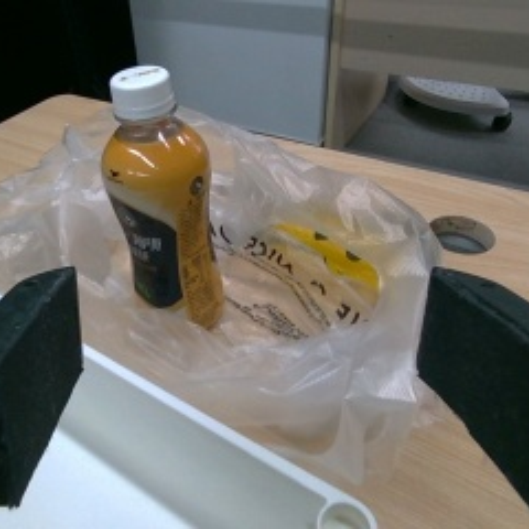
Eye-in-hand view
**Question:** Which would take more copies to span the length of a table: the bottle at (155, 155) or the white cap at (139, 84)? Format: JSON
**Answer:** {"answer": "the white cap"}

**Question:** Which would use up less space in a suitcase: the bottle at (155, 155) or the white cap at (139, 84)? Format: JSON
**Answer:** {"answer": "the white cap"}

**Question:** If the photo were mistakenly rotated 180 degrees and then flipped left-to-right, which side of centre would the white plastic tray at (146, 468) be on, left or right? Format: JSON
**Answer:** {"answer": "left"}

